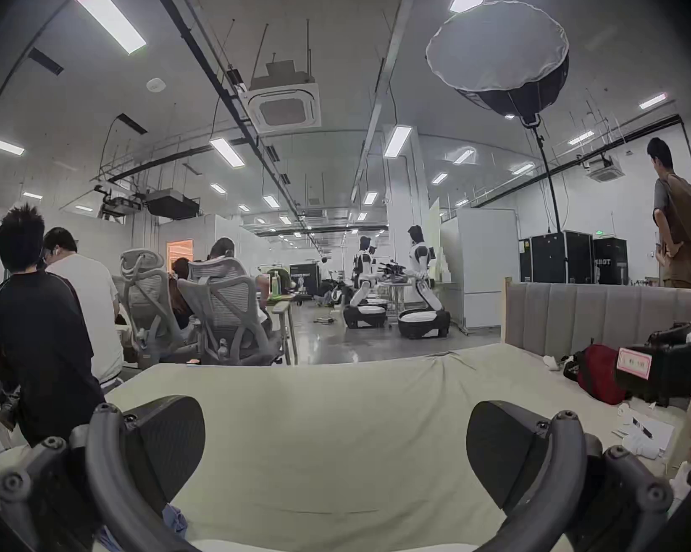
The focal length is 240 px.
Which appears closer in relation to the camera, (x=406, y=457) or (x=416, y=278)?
(x=406, y=457)

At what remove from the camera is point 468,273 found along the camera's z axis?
307.6cm

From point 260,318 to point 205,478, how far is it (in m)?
1.099

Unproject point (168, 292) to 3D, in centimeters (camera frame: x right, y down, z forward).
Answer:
(-109.8, 9.4, 121.7)

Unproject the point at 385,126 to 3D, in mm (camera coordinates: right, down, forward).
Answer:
(1057, -3861, 5349)

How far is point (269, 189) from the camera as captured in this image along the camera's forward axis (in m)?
6.747

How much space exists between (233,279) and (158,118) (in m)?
5.512

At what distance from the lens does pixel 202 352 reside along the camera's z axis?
139.4cm

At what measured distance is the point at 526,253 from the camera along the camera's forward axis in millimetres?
3785

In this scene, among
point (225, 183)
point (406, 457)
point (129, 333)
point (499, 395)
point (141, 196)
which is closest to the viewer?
point (406, 457)

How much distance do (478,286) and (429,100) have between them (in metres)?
4.320

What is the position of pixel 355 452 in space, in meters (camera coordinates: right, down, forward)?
(0.028, 0.425, 0.472)

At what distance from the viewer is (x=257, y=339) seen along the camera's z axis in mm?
1343

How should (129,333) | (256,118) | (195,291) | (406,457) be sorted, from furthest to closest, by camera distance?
1. (256,118)
2. (129,333)
3. (195,291)
4. (406,457)

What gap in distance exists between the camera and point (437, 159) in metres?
6.128

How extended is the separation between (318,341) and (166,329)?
228.4 centimetres

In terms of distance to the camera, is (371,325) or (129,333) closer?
(129,333)

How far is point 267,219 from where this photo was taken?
7.308 m

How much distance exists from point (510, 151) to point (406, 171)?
3818 mm

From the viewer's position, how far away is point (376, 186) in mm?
6779

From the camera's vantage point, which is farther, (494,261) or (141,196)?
(141,196)

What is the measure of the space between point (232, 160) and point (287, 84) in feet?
7.622

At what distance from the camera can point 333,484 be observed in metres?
0.365
